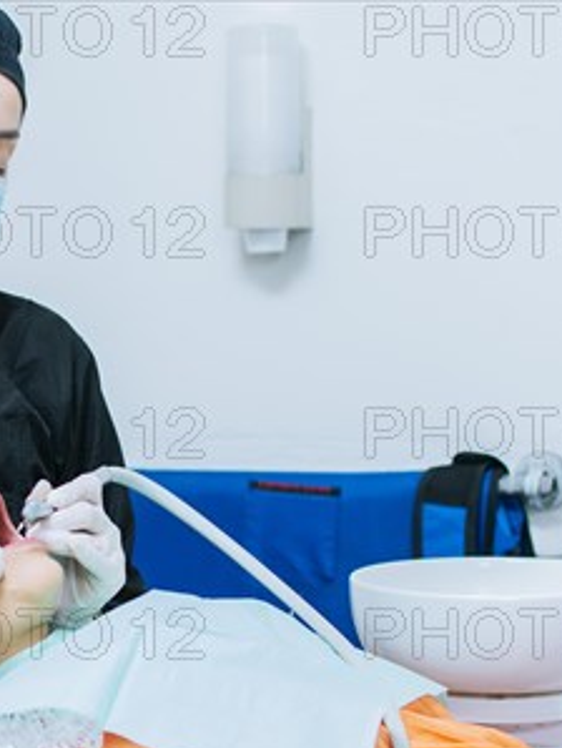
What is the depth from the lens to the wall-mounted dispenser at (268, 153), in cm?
235.2
